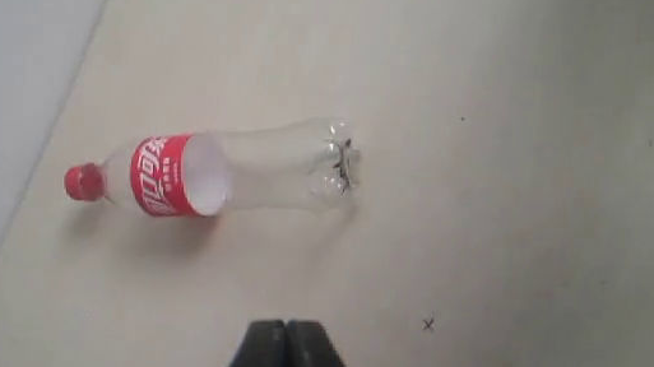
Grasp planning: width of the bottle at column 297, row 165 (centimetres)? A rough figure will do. approximately 6 centimetres
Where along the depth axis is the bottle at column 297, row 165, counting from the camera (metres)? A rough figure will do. approximately 0.46 metres
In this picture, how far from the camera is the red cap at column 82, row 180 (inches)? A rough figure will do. approximately 20 inches
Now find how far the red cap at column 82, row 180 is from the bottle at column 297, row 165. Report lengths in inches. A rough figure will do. approximately 7 inches
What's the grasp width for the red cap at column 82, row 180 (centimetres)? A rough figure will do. approximately 3 centimetres
